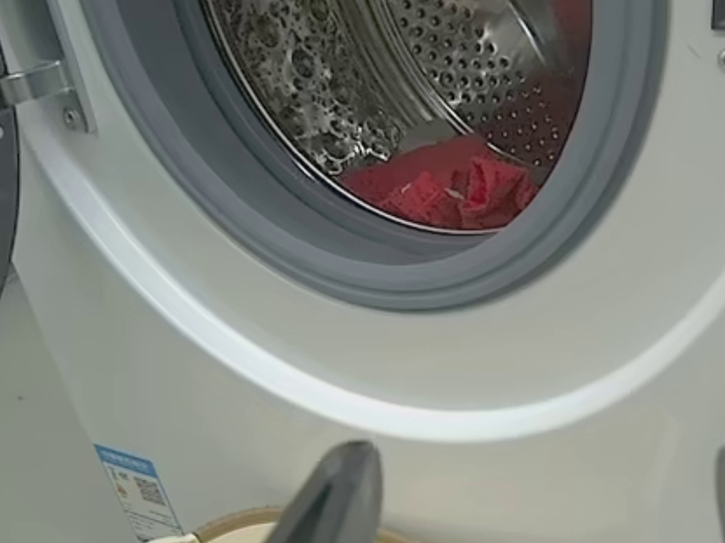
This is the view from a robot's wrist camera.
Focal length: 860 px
camera to pixel 53,53 distance pls
a) 103.7 cm b) 53.4 cm
b
i need the depth for pixel 463,505
a) 91.3 cm b) 25.2 cm c) 48.0 cm d) 173.5 cm
c
What's the distance to pixel 421,295 from the camera position?
a) 14.7 cm b) 31.3 cm c) 45.6 cm d) 21.5 cm
c
How far away does pixel 154,339 sit from the point where this was shot?
a) 79.3 cm b) 56.5 cm
b
I'm checking: pixel 102,278 further than 90 cm from the camera?
a) No b) Yes
a
What's the depth to pixel 472,374?
a) 26.1 cm b) 46.1 cm
b
Quick one: depth of pixel 704,508?
a) 39.5 cm b) 105.6 cm c) 172.5 cm d) 64.6 cm
a
How far off is pixel 421,295 from pixel 472,374?
a) 2.8 cm b) 1.5 cm c) 5.1 cm
c
